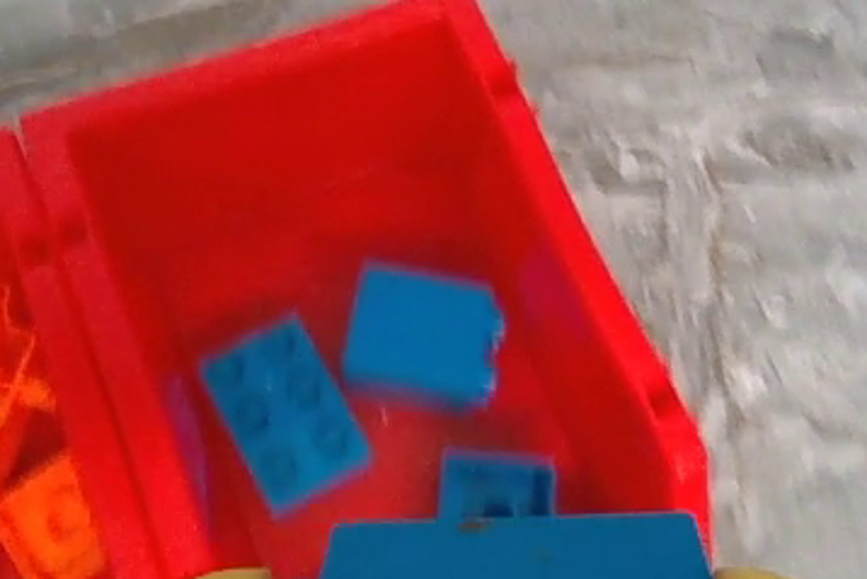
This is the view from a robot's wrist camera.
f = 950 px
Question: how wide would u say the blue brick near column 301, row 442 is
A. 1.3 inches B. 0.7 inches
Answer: A.

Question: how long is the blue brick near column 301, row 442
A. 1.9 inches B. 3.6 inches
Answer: A.

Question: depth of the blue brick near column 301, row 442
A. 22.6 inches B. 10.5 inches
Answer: B.

